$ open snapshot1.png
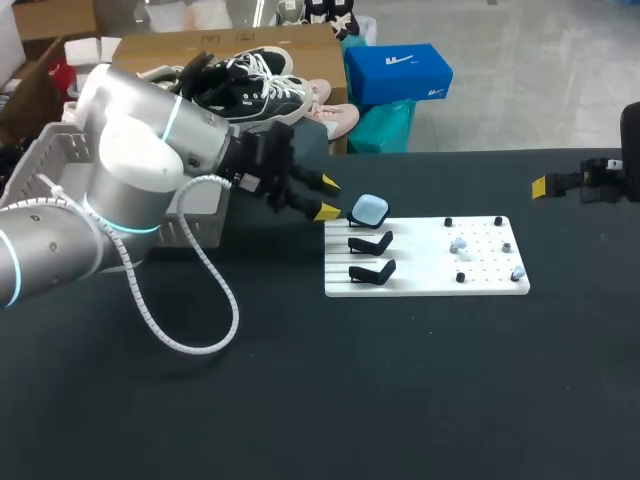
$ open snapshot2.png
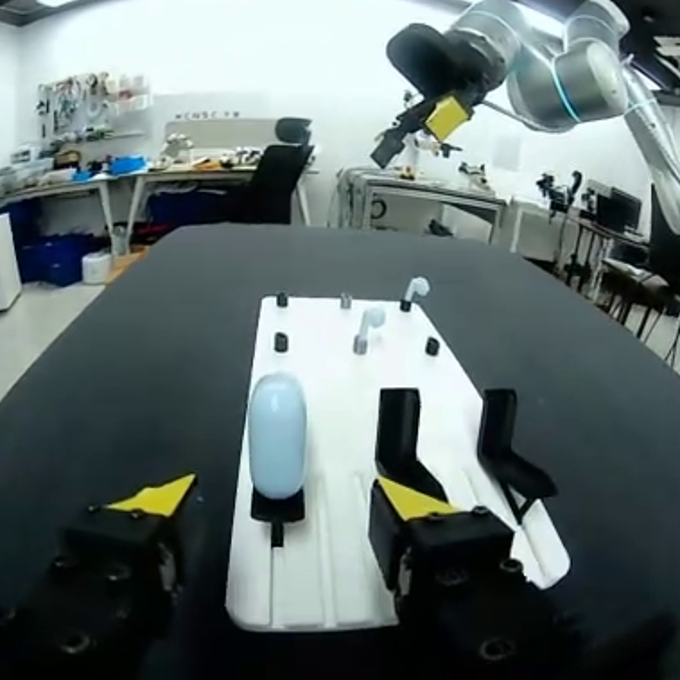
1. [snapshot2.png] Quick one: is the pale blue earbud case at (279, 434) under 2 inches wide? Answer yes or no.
Yes.
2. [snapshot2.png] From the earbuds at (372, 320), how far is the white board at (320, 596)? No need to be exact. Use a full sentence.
A straight line from the earbuds at (372, 320) to the white board at (320, 596) would be 8 inches long.
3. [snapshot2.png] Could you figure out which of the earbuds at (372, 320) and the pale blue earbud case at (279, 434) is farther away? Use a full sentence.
Comparing the earbuds at (372, 320) with the pale blue earbud case at (279, 434), the object at greater depth is the earbuds.
